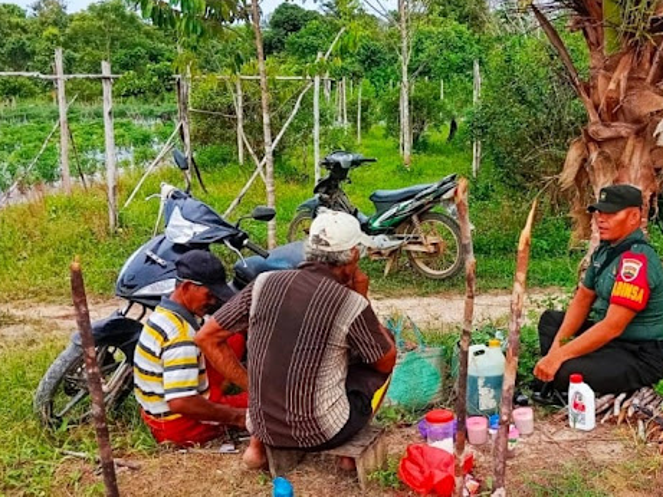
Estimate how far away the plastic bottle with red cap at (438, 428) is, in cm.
380.7
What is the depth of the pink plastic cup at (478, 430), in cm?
385.5
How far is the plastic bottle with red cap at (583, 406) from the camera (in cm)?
403.1
